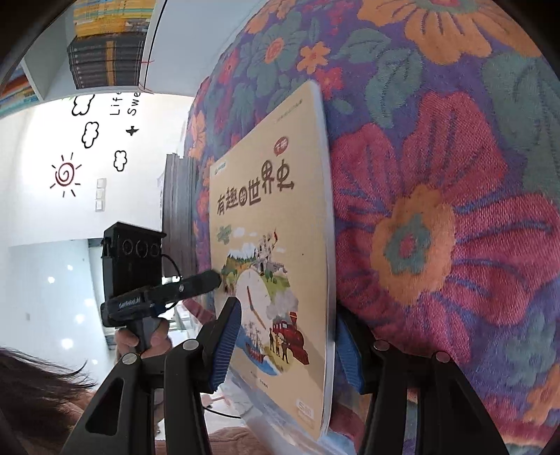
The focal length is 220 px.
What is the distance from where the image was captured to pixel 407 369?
60 millimetres

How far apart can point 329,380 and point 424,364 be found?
6.4 centimetres

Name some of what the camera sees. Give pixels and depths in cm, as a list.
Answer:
- dark wooden panel (179, 217): 35.5 cm
- cloth (437, 228): 6.5 cm

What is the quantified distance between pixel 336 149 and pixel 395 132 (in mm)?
35

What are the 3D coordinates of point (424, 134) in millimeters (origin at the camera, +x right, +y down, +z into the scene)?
(58, -46, 64)

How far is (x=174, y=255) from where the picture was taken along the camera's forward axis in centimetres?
34.9

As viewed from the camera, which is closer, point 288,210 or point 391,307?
point 391,307

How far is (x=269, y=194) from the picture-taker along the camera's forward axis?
0.15 meters

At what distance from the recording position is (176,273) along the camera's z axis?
0.35 m

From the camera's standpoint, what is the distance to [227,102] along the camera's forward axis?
9.13 inches

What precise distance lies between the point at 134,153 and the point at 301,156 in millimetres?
1798

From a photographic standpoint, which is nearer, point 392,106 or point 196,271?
point 392,106

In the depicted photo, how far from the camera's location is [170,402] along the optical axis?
4.7cm

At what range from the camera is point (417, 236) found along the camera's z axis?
0.07 metres

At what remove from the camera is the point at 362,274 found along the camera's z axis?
3.80 inches

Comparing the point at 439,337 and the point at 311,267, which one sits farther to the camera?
the point at 311,267

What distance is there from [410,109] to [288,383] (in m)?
0.19

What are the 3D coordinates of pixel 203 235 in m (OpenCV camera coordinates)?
(-0.114, -0.019, 0.304)
